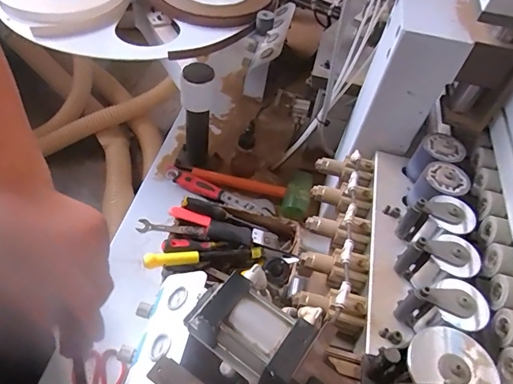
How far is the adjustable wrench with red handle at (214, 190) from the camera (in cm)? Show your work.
Edge pixels: (166, 175), (275, 213)
Actual span parallel to the image plane ≈ 29.7 cm
Span in pixels = sqrt((275 - 166)^2 + (213 - 175)^2) = 115 px
Focal length ≈ 410 px
Distance = focal length * actual span / span in pixels = 410 * 29.7 / 115 = 105.9 cm
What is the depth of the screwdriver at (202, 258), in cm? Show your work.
Edge pixels: (141, 261), (262, 255)
Actual span parallel to the image plane ≈ 25.6 cm
Span in pixels = sqrt((262 - 141)^2 + (261 - 255)^2) = 121 px
Distance = focal length * actual span / span in pixels = 410 * 25.6 / 121 = 86.7 cm
